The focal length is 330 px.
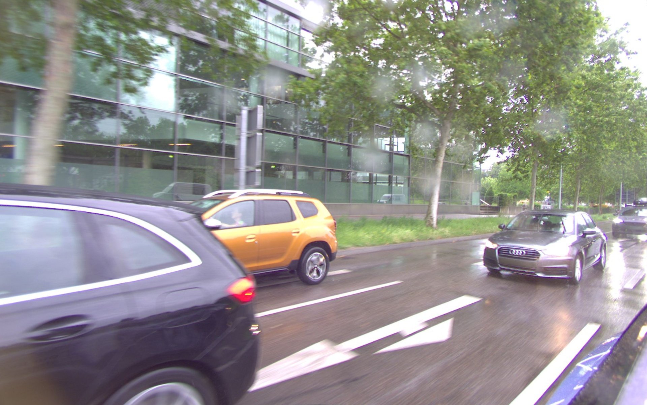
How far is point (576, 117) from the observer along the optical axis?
72.1 feet

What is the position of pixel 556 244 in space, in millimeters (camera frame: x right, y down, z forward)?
(4524, 839, 6383)

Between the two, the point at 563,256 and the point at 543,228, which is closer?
the point at 563,256

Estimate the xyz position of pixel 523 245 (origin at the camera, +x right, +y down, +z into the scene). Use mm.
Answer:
(4072, 898, 6671)

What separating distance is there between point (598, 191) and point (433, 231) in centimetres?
5202

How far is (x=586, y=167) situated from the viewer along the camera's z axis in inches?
1391

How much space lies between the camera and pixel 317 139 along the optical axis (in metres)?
28.8

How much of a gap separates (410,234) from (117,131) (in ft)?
45.7

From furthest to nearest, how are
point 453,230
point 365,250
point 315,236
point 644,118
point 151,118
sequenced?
point 644,118
point 151,118
point 453,230
point 365,250
point 315,236

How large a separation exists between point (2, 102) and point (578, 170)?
4905 cm

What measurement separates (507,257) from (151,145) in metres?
16.1

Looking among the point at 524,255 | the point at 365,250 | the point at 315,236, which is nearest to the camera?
the point at 315,236

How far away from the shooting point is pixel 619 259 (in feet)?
30.3

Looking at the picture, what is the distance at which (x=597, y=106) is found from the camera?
2445 centimetres

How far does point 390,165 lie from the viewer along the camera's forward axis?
137ft

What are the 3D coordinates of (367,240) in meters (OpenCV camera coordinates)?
(1.61, 1.32, 11.03)

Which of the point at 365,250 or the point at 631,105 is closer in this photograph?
the point at 365,250

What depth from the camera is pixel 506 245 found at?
686 cm

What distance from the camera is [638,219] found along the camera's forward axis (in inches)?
651

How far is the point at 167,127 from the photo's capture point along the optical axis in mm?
18484

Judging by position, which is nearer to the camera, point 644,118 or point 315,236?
point 315,236

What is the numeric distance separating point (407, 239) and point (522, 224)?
419 centimetres

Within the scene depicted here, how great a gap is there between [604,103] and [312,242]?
27870 millimetres
